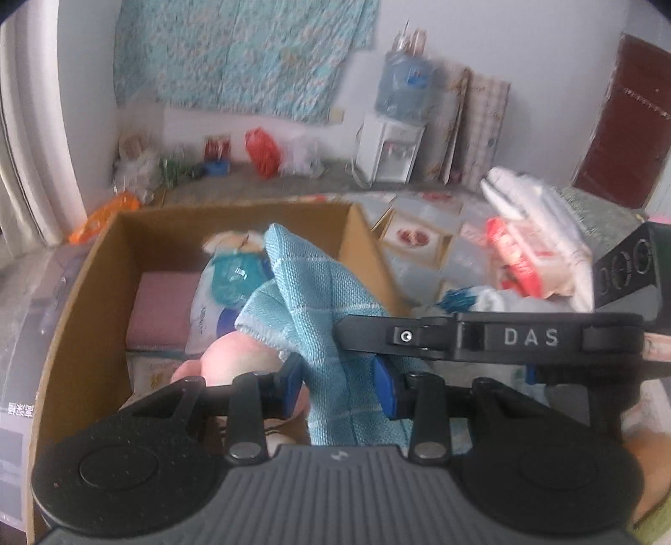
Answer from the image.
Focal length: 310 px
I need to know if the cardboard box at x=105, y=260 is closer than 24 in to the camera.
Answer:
yes
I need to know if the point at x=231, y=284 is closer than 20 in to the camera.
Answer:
yes
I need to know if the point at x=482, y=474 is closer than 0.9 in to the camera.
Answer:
no
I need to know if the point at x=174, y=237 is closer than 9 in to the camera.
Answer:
no
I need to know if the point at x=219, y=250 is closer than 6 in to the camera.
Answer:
no
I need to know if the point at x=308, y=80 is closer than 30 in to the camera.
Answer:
no
